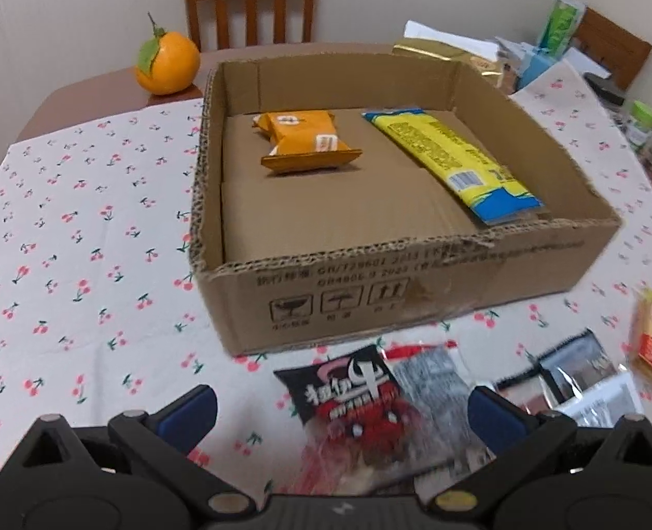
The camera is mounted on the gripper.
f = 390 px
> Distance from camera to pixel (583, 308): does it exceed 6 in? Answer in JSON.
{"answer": true}
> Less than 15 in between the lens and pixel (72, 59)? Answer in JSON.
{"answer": false}
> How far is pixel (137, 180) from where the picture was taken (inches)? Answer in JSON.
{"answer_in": 12.1}
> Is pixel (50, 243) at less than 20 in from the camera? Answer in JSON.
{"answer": true}
